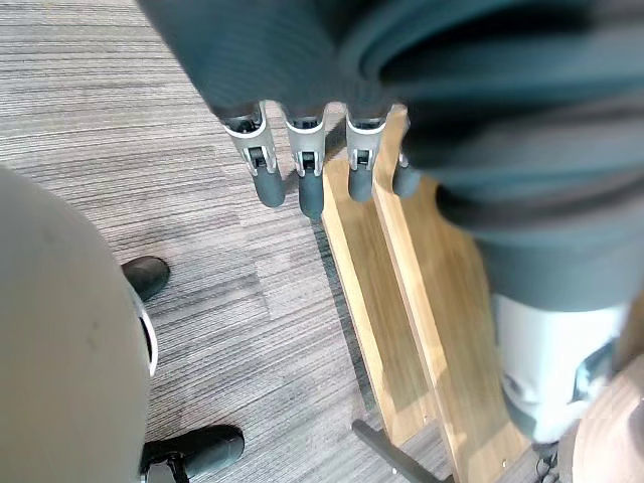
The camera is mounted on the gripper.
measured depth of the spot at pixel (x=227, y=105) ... 8.2 cm
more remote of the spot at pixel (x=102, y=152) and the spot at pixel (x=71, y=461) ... the spot at pixel (x=102, y=152)
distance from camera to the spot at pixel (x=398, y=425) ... 55.7 cm
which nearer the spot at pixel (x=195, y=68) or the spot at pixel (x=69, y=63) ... the spot at pixel (x=195, y=68)
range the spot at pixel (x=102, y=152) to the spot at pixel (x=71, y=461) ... 48.8 cm
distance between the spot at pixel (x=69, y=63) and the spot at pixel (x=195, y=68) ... 58.4 cm
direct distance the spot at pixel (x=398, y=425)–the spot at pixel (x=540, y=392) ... 56.6 cm
